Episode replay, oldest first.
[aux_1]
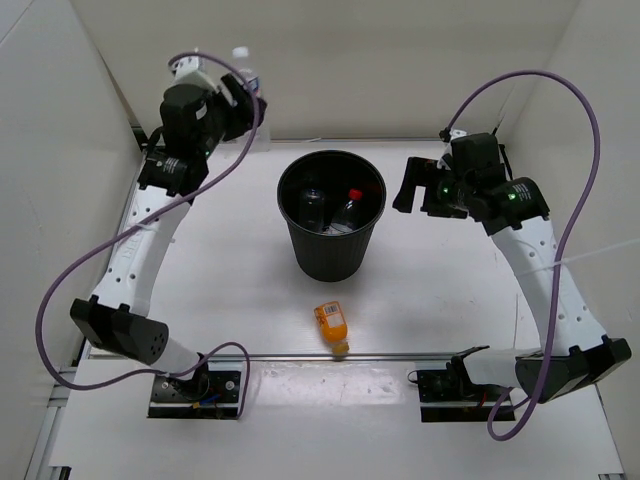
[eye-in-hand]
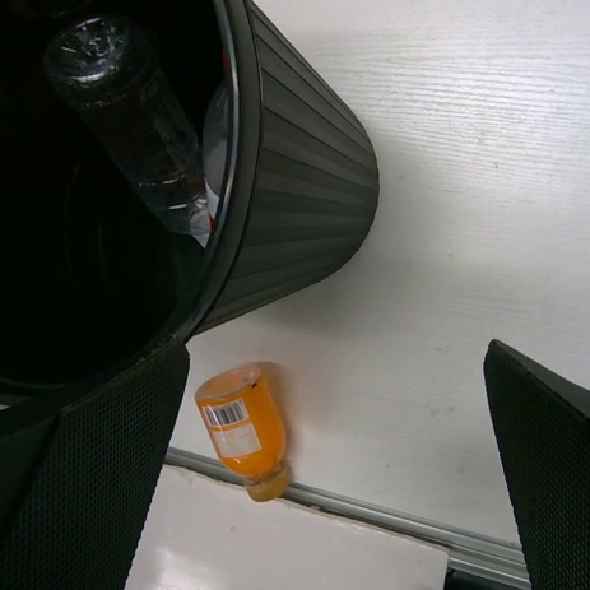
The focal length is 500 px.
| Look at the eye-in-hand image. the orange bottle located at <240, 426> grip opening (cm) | 6.6 |
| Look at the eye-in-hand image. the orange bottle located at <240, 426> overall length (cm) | 12.2 |
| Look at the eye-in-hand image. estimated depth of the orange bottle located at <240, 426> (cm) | 42.2 |
